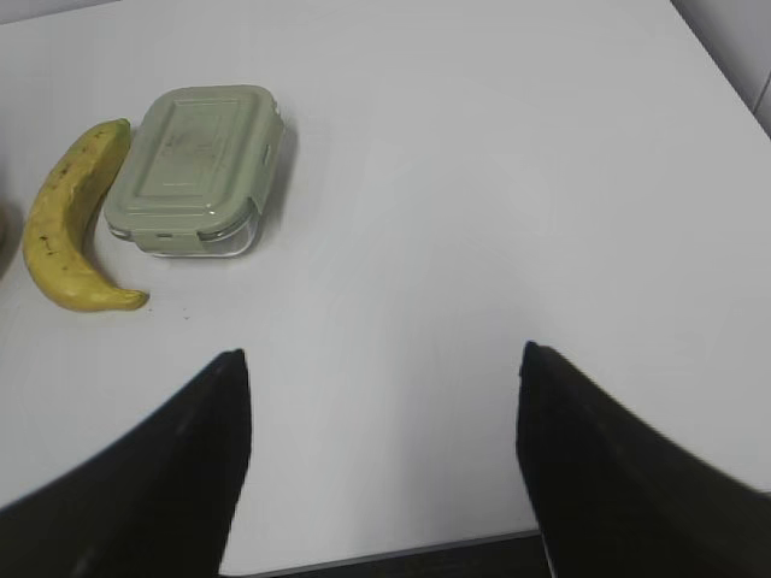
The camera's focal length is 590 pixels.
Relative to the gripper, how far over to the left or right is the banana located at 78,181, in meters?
left: 0.227

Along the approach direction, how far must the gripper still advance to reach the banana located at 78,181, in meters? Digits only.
0.350

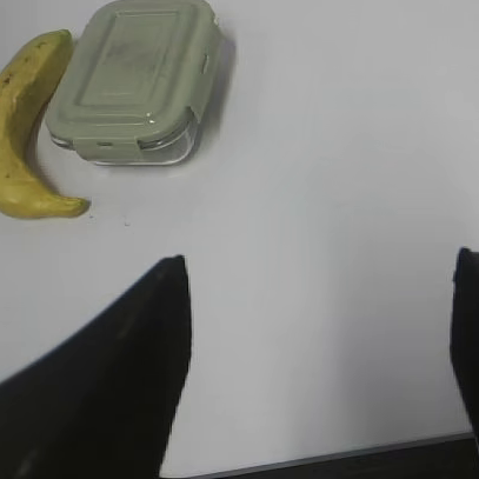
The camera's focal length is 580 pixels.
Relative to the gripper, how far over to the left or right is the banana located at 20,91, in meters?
left: 0.228

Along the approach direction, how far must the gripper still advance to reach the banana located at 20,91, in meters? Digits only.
0.350

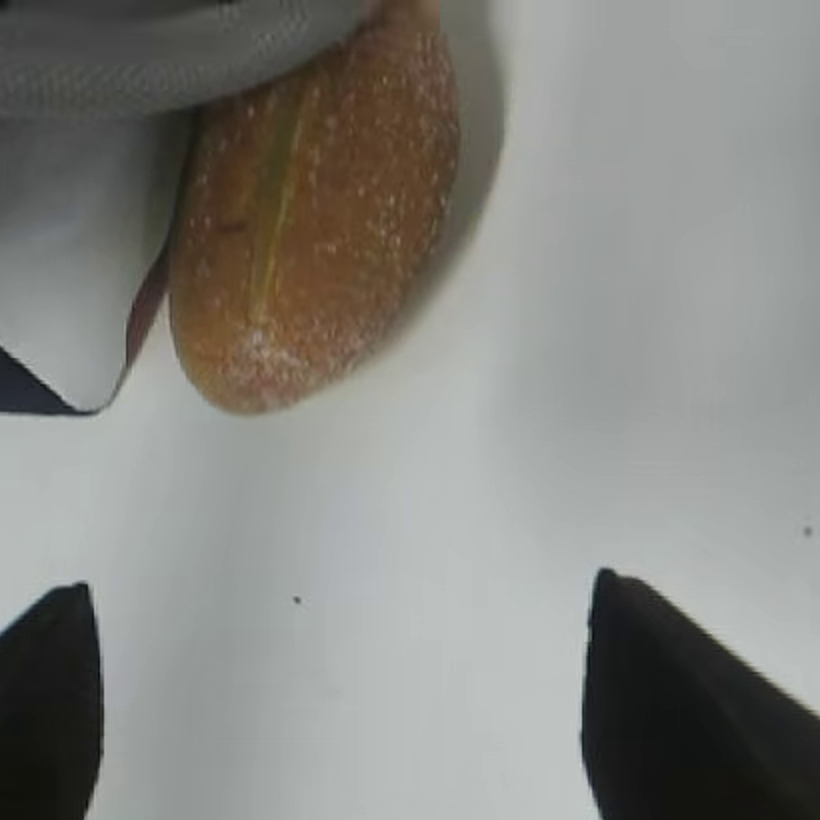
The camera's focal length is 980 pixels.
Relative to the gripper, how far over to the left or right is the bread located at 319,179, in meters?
left: 0.002

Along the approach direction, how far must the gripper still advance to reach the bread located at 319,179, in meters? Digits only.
0.135

